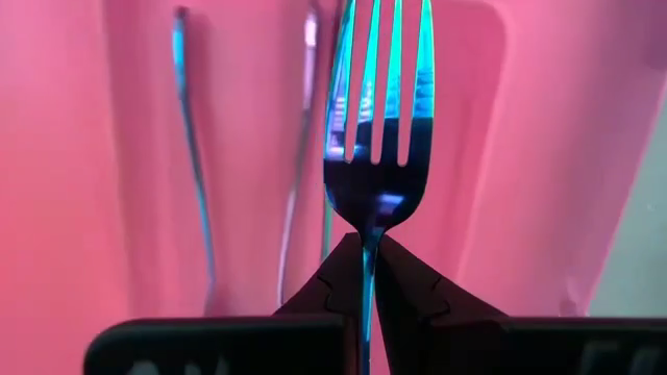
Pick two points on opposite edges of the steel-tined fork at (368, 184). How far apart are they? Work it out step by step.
Physical size ≈ 2.8 cm
Edge pixels: (324, 181), (425, 189)
Apparent size = √((425 − 324)² + (189 − 181)²) = 101 px
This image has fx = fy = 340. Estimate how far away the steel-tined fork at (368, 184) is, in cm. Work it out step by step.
Depth = focal length × physical size / apparent size = 340 × 2.8 / 101 = 9.4 cm
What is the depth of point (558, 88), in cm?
15.7
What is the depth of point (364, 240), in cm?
9.4
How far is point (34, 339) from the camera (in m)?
0.165
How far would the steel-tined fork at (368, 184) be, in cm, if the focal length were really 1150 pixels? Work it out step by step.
Depth = focal length × physical size / apparent size = 1150 × 2.8 / 101 = 31.9 cm
